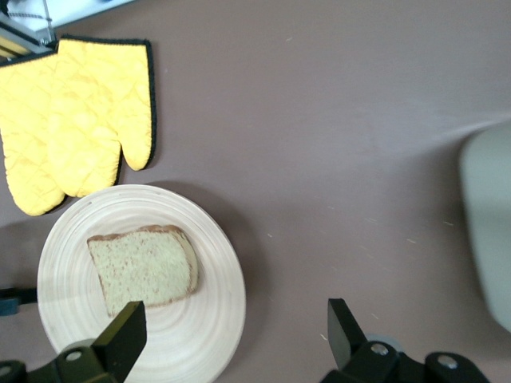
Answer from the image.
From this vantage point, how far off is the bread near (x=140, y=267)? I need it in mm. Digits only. 415
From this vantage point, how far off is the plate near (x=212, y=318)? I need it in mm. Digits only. 417
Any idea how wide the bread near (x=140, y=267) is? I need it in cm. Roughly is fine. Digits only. 14
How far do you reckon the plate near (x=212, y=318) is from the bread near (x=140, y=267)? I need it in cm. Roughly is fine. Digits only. 12
